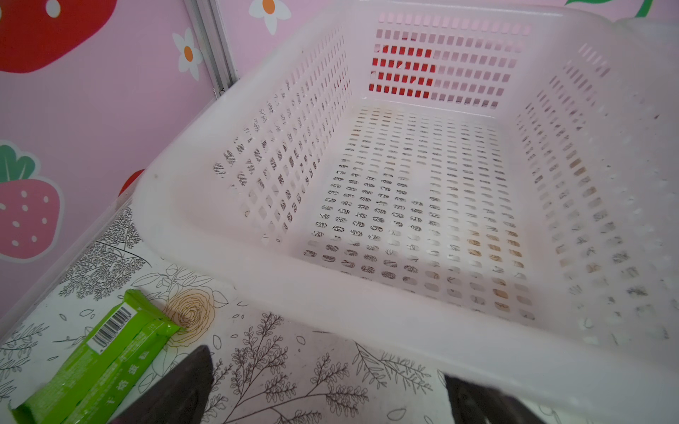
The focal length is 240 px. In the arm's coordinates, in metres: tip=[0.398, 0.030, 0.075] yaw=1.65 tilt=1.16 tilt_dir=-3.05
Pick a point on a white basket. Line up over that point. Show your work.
White basket: at (367, 305)
Going straight down, the gripper lands at: (330, 386)
Gap right in the picture ≈ 0.012 m
Gap up in the picture ≈ 0.005 m
Picture right, in the arm's axes = (cos(yaw), sin(yaw)) = (cos(1.65), sin(1.65)) = (-0.079, 0.997)
Picture up, in the arm's axes = (-sin(yaw), cos(yaw)) = (-0.997, -0.079)
Move = gap right × picture right + gap up × picture up = 0.012 × (-0.079, 0.997) + 0.005 × (-0.997, -0.079) = (-0.006, 0.012) m
Target = tip + move = (0.398, 0.030) + (-0.006, 0.012) = (0.392, 0.042) m
Distance to move = √((-0.006)² + 0.012²) = 0.013 m
Lined up already (within 0.02 m)? 0.013 < 0.02, so yes
